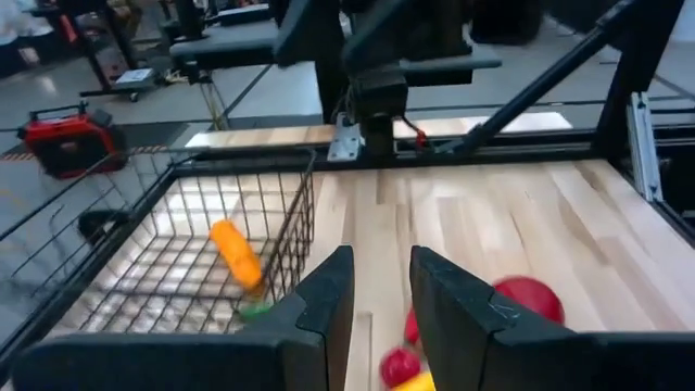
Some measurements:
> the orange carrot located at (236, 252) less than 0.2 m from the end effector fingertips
No
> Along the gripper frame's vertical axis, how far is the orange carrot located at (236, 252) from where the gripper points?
0.146 m down
